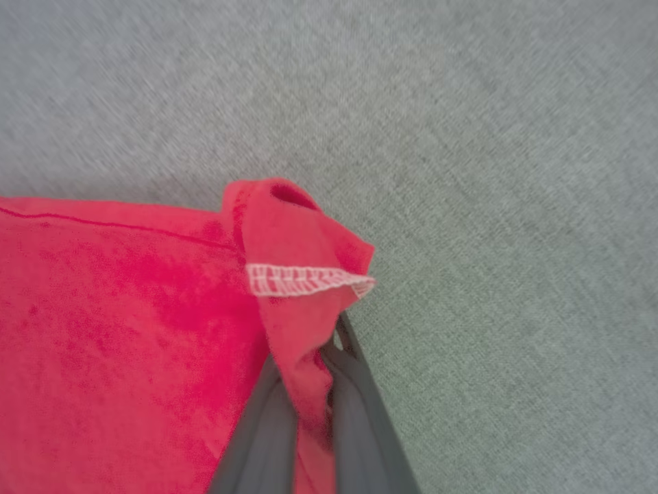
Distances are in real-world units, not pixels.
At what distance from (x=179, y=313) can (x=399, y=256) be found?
0.264 ft

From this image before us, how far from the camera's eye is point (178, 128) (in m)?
0.118

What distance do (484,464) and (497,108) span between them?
0.134 m

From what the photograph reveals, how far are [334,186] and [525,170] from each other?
6.9cm

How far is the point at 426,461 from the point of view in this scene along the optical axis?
0.131 metres

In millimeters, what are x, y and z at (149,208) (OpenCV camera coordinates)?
(-62, -13, 114)

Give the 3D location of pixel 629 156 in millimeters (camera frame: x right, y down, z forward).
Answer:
(110, -33, 126)

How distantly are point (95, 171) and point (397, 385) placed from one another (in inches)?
5.40

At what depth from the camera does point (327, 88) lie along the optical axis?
119 millimetres

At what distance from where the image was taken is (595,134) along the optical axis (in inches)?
4.91

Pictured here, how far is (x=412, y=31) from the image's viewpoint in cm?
12.0

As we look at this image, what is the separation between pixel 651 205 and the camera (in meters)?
0.126

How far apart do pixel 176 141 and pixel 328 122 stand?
0.055 meters

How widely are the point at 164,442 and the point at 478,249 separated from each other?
0.436 feet

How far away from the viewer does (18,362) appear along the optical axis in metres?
0.114

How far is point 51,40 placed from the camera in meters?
0.114

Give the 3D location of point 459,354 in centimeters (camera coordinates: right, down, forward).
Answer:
(4.8, 3.9, 12.7)

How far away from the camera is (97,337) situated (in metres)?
0.115
